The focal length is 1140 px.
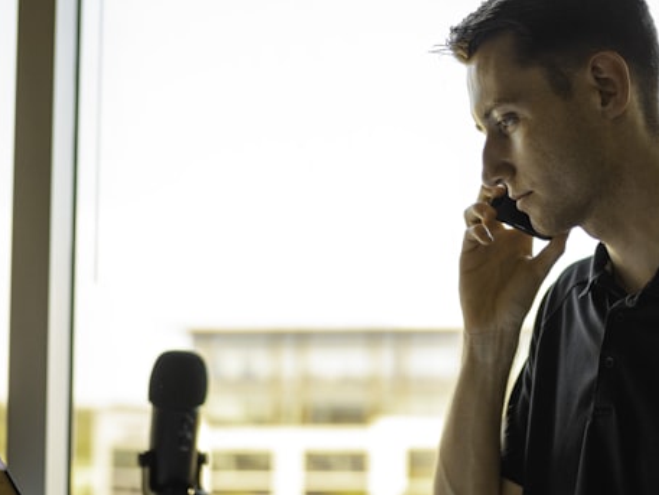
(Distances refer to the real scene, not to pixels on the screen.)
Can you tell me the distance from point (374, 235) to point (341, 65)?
0.38 meters

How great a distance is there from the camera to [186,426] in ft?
6.58

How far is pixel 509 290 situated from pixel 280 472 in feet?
2.99

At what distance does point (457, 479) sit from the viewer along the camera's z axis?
5.47 feet

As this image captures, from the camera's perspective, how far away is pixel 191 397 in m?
2.02

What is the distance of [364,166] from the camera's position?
246cm

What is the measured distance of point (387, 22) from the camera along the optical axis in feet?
8.23

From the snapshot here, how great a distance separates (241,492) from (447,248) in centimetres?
69

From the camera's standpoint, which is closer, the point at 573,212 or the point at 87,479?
the point at 573,212

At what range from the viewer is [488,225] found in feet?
5.87

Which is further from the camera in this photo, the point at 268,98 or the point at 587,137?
the point at 268,98

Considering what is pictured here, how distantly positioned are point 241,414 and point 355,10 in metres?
0.91

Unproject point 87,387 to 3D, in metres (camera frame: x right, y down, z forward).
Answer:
(-0.52, 0.30, 2.47)

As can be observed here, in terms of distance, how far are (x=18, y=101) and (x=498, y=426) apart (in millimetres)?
1224

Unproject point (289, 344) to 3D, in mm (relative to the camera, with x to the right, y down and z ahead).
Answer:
(-86, 207, 2435)

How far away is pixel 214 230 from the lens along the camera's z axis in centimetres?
248

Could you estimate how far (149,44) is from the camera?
257 centimetres

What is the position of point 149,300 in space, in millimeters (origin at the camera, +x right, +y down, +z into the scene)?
(-386, 116, 2480)

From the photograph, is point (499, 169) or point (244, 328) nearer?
point (499, 169)

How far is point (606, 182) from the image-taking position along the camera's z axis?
5.18 feet

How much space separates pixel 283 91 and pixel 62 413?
827 mm
